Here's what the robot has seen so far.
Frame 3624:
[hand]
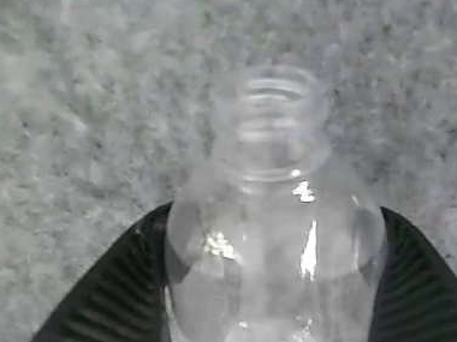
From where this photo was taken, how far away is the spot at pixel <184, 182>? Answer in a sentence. Measured from the camera, the spot at pixel <184, 182> is 0.128 metres away.
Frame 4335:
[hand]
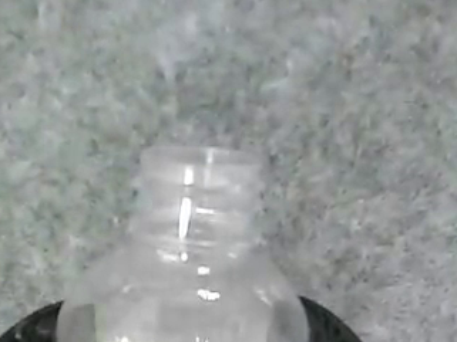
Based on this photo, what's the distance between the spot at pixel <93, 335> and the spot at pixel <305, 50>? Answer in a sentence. From the spot at pixel <93, 335> to the spot at pixel <305, 50> it is 0.071 metres.
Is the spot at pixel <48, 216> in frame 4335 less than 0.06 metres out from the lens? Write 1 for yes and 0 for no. 0
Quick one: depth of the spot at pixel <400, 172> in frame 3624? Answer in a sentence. The camera sees the spot at pixel <400, 172> in frame 3624 at a depth of 0.125 metres.
